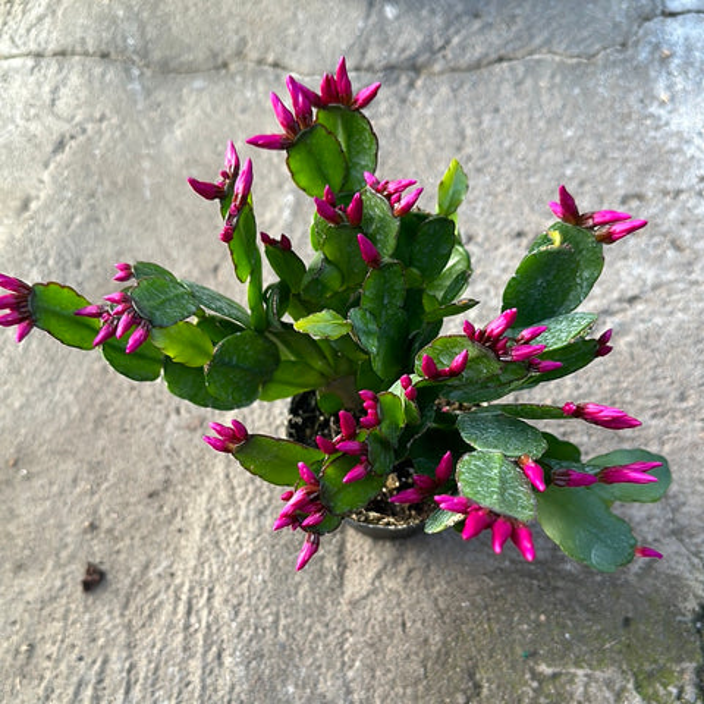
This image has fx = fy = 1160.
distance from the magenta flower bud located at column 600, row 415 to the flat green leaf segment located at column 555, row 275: 6 cm.
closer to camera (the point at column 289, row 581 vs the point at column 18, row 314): The point at column 18, row 314.
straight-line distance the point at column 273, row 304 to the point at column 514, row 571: 20 cm.
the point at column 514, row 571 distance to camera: 57 cm.
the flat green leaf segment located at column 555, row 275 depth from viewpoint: 45 cm.
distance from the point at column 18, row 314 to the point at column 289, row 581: 22 cm.
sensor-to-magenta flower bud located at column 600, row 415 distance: 41 cm.
